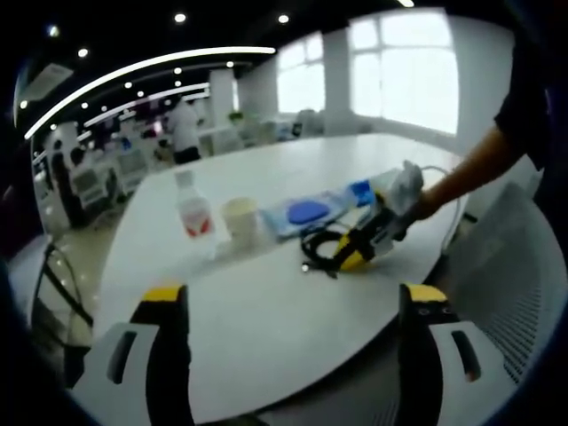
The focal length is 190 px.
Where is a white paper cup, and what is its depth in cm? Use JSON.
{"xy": [240, 210], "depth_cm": 33.5}
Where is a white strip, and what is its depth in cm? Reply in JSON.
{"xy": [176, 90], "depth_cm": 439.2}
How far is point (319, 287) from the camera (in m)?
0.273
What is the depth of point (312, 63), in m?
3.066
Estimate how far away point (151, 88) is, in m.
3.839
